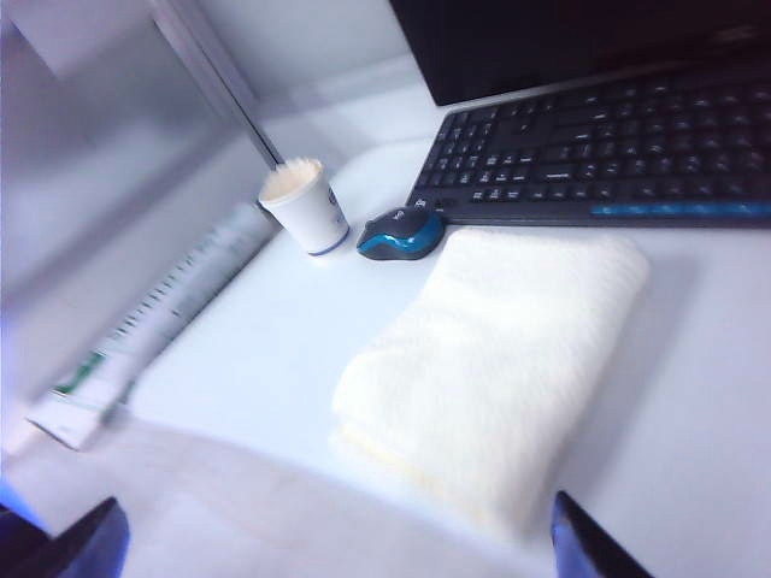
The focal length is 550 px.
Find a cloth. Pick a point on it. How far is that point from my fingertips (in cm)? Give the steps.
Where the fingertips would meet: pixel (341, 500), depth ≈ 9.6 cm
Cloth: pixel (488, 363), depth ≈ 34.1 cm
Ahead = object depth - fingertip depth = 34.1 - 9.6 = 24.5 cm
Right of the fingertips ≈ 6.9 cm
Down from the fingertips ≈ 1.0 cm
Distance = √(ahead² + right² + down²) = √(24.5² + 6.9² + 1.0²) = 25.5 cm
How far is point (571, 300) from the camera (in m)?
0.338
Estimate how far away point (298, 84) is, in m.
0.801
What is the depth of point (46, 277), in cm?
70.0
